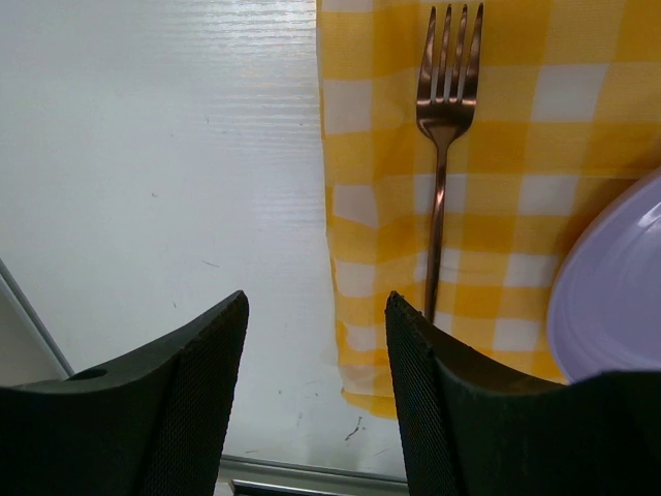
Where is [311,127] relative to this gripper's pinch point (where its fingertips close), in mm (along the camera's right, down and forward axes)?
(-4, -81, 59)

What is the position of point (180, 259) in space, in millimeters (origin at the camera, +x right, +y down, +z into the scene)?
(-102, 6, 276)

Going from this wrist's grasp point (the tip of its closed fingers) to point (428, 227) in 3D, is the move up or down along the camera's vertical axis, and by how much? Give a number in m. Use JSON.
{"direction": "up", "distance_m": 0.030}

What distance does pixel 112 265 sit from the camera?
0.291m

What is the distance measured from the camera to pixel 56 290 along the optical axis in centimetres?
31.8

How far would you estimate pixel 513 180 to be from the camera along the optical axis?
0.198 meters

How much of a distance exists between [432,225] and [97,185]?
0.206m

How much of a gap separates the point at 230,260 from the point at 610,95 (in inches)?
8.74

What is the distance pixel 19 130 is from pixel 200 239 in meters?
0.123

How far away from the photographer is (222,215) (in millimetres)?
250

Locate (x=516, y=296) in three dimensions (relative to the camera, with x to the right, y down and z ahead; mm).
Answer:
(109, 26, 235)

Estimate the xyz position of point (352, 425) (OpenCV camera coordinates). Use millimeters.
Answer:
(19, 150, 350)

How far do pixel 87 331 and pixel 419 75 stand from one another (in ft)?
1.078

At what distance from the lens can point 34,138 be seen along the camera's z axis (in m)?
0.242

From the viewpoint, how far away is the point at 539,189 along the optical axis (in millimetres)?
198

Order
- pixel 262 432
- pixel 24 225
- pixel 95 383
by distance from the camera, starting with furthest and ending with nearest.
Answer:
pixel 262 432 > pixel 24 225 > pixel 95 383

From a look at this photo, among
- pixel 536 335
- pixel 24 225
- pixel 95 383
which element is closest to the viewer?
pixel 95 383

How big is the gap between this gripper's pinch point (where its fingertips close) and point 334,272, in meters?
0.089

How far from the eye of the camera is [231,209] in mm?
246

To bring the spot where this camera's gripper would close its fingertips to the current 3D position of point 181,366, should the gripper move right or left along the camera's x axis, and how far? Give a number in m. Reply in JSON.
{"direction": "left", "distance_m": 0.026}

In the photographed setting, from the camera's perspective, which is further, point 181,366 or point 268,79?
point 268,79

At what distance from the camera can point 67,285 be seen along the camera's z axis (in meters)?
0.312

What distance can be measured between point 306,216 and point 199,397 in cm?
15.4

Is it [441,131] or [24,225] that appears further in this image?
[24,225]

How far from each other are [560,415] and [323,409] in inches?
12.84

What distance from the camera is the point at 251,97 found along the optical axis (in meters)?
0.206

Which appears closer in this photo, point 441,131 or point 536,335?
point 441,131
